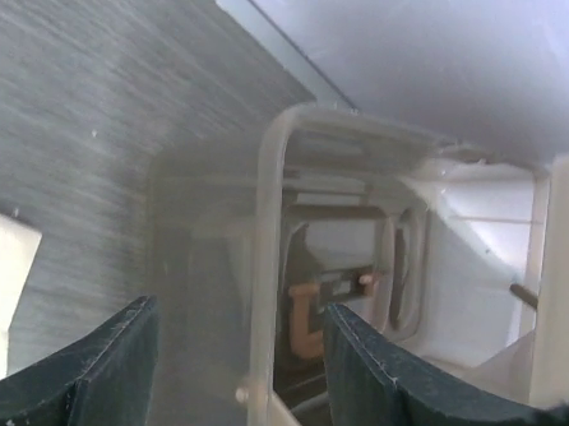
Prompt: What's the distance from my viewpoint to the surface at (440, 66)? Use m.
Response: About 0.370 meters.

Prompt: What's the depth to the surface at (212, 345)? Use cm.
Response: Estimated at 22.9 centimeters.

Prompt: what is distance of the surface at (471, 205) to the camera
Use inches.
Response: Roughly 20.9 inches from the viewpoint.

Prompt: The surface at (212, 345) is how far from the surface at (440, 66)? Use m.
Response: They're about 0.259 meters apart.

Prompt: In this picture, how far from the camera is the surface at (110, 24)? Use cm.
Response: Looks like 24.4 centimeters.

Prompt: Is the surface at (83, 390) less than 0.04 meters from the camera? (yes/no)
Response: No

